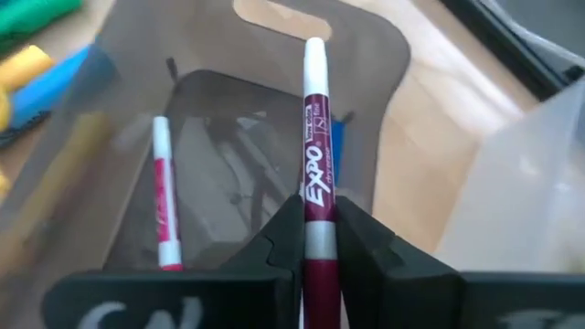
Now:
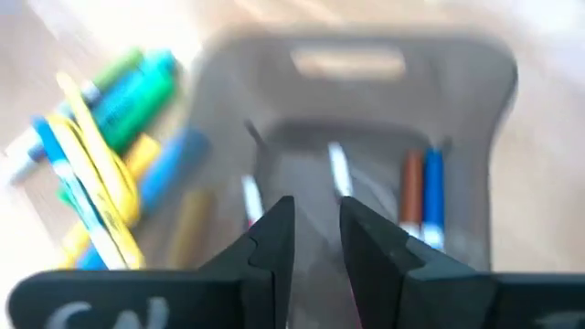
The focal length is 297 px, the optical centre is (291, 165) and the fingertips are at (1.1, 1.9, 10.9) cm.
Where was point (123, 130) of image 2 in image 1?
[1, 27]
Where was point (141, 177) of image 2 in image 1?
[15, 88]
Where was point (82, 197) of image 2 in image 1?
out of view
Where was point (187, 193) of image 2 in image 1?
[80, 117]
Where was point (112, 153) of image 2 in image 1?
out of view
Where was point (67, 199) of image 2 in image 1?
out of view
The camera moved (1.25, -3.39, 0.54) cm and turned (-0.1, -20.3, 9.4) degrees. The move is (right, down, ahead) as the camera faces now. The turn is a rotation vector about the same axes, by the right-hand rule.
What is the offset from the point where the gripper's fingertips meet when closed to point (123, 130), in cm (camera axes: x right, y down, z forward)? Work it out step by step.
Same point in image 1: (1, 27)
Lens distortion: small
Corrected for the turn = (1, 27) rotated by (0.1, 20.3, -9.4) degrees = (145, 88)
Parallax in y = 88 - 130 = -42 px
Pixels from centre = 88 - 165 = -77 px
Depth = (focal length · move down - pixels from centre · move ahead) / parallax = (297 · (-3.39) - (-77) · 0.54) / (-42) = (-1006.83 - (-41.58)) / (-42) = -965.25 / (-42) = 23.0 cm
Right of the camera = (x - centre x) · depth / focal length = (123 - 291) · 23.0 / 297 = -13.0 cm
Down from the camera = (y - centre y) · depth / focal length = (130 - 165) · 23.0 / 297 = -2.7 cm
From the fingertips = (right, down, depth) - fingertips = (-13.0, -2.7, 23.0) - (1.1, 1.9, 10.9) = (-14.1, -4.6, 12.1) cm
Would closing now pinch that exact spot? no
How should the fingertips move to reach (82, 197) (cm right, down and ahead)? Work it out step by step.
Same point in image 1: out of view, so can't triangulate
Estimated depth ≈ 19.4 cm
Right of the camera = (x - centre x) · depth / focal length = (82 - 291) · 19.4 / 297 = -13.7 cm
Down from the camera = (y - centre y) · depth / focal length = (197 - 165) · 19.4 / 297 = 2.1 cm
From the fingertips = (right, down, depth) - fingertips = (-13.7, 2.1, 19.4) - (1.1, 1.9, 10.9) = (-14.8, 0.2, 8.5) cm
Would closing now pinch that exact spot? no
